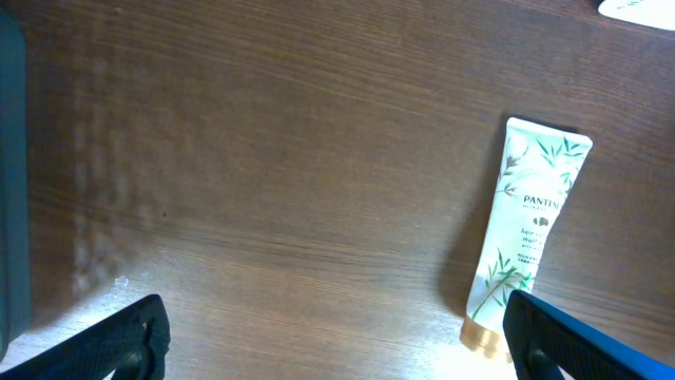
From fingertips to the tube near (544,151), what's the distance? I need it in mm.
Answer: 279 millimetres.
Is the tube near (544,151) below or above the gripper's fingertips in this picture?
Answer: Above.
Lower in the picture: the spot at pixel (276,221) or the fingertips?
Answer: The fingertips.
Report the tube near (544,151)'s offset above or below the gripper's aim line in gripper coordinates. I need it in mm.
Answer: Down by 28 millimetres.
